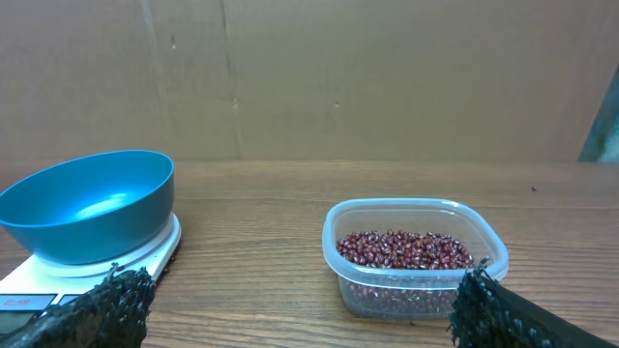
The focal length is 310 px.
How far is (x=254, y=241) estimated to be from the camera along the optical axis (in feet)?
1.326

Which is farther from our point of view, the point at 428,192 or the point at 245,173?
the point at 245,173

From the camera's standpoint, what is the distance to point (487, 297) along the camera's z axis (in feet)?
0.263

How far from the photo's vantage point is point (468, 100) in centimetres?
56.1

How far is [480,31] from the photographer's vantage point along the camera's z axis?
1.673 ft

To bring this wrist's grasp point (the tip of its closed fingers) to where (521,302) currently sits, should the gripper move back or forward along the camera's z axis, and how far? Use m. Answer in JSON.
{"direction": "back", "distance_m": 0.023}

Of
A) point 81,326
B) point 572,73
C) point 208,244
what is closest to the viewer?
point 81,326

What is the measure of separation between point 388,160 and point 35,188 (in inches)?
21.22

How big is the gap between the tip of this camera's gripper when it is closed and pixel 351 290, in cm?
19.7

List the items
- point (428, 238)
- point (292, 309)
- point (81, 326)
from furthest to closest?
point (428, 238) > point (292, 309) > point (81, 326)

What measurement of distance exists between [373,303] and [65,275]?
299 mm

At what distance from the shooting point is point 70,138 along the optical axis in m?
0.652

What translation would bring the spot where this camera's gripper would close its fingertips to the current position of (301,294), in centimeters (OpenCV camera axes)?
(-0.6, 9.1, 22.8)

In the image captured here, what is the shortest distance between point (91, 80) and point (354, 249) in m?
0.591

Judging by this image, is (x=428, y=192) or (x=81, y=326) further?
(x=428, y=192)

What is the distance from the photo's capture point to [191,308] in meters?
0.310

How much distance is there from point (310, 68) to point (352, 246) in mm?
350

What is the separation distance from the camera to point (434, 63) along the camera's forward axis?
21.15 inches

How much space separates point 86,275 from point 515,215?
1.747 feet

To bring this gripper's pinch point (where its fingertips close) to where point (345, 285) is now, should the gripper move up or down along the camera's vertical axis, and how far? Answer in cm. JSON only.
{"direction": "down", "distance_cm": 6.6}

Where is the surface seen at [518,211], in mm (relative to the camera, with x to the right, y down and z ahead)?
(305, 57, 449)

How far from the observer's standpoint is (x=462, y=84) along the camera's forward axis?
0.550m

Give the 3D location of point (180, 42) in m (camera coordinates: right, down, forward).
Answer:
(-0.223, -0.230, 0.551)

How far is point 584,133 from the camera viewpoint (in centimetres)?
57.3

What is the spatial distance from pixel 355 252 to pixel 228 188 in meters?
0.288

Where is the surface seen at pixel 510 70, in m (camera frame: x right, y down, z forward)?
(0.348, -0.175, 0.533)

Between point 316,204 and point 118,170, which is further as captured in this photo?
point 316,204
